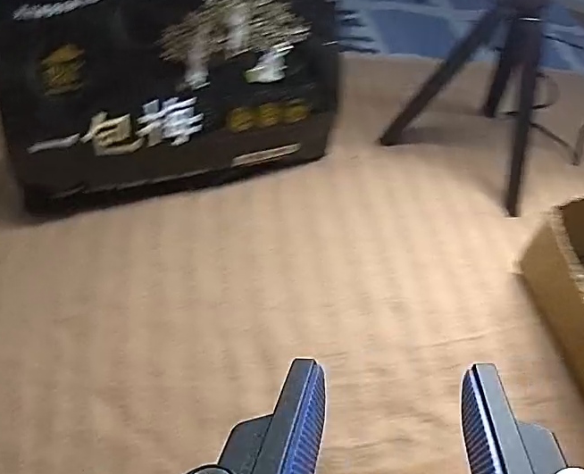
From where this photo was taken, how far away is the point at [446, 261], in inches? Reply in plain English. Along the camera's viewing axis, the point at [446, 261] is 14.4 inches out.
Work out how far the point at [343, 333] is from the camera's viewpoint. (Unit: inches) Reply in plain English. From where the picture was taken, the point at [343, 333] is about 12.6 inches away.
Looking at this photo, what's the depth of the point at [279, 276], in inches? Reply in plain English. The point at [279, 276] has a depth from the camera of 13.5 inches.
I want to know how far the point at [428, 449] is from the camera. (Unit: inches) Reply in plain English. From where the picture was taken, the point at [428, 449] is about 10.7 inches away.
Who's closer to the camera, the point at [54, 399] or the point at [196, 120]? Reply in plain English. Of the point at [54, 399] and the point at [196, 120], nearest the camera position is the point at [54, 399].
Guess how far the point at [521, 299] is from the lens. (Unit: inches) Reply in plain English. Relative to the camera, the point at [521, 299] sits at a depth of 13.7 inches.
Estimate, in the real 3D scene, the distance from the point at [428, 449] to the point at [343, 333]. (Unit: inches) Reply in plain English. The actual distance between the point at [428, 449] and the point at [343, 333] is close to 3.3 inches.
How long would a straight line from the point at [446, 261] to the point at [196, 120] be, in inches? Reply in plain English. The distance from the point at [446, 261] to the point at [196, 120] is 7.6 inches.
